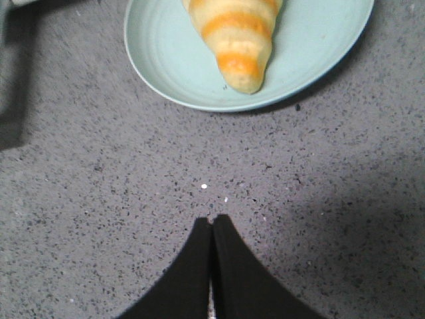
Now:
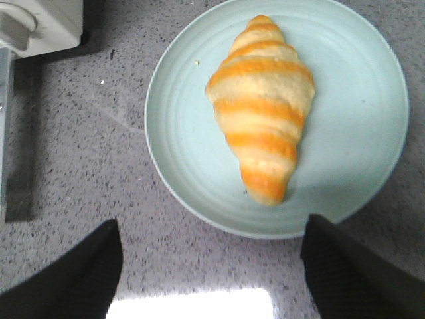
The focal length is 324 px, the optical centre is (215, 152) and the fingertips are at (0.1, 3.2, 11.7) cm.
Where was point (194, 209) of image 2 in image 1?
[178, 100]
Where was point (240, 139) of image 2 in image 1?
[212, 25]
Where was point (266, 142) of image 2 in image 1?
[237, 19]
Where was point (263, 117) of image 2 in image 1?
out of view
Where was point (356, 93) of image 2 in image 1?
out of view
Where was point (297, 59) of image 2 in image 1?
out of view
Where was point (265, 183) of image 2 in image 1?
[240, 63]
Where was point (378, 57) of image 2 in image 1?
out of view
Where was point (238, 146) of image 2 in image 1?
[211, 33]
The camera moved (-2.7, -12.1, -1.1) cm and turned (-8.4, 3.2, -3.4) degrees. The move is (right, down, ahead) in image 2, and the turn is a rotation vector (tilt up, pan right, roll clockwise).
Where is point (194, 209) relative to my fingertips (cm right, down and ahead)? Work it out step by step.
Match in image 1: (178, 100)
Lens distortion: small
With the camera's turn undone = (178, 100) rotated by (8.4, -3.2, 3.4) degrees = (163, 46)
Shift in y = 46 − 209 = -163 px
Pixels from centre = 46 − 152 = -106 px
Depth = (focal length × move down − pixels from centre × move ahead) ÷ shift = (324 × (-12.1) − (-106) × (-1.1)) ÷ (-163) = (-3920.4 − 116.6) ÷ (-163) = -4037 ÷ (-163) = 24.8 cm
Right of the camera = (x − centre x) × depth ÷ focal length = (194 − 215) × 24.8 ÷ 324 = -1.6 cm
Down from the camera = (y − centre y) × depth ÷ focal length = (209 − 152) × 24.8 ÷ 324 = 4.4 cm
From the fingertips = (right, down, depth) − fingertips = (-1.6, 4.4, 24.8) − (0.1, 3.2, 11.7) = (-1.7, 1.2, 13.1) cm
Between the fingers? no
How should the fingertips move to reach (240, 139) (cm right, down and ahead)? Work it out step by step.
Match in image 1: (212, 25)
Lens distortion: small
With the camera's turn undone = (212, 25) rotated by (8.4, -3.2, 3.4) degrees = (203, -34)
Shift in y = -34 − 139 = -173 px
Pixels from centre = -34 − 152 = -186 px
Depth = (focal length × move down − pixels from centre × move ahead) ÷ shift = (324 × (-12.1) − (-186) × (-1.1)) ÷ (-173) = (-3920.4 − 204.6) ÷ (-173) = -4125 ÷ (-173) = 23.8 cm
Right of the camera = (x − centre x) × depth ÷ focal length = (240 − 215) × 23.8 ÷ 324 = 1.8 cm
Down from the camera = (y − centre y) × depth ÷ focal length = (139 − 152) × 23.8 ÷ 324 = -1.0 cm
From the fingertips = (right, down, depth) − fingertips = (1.8, -1.0, 23.8) − (0.1, 3.2, 11.7) = (1.7, -4.2, 12.1) cm
Between the fingers? no
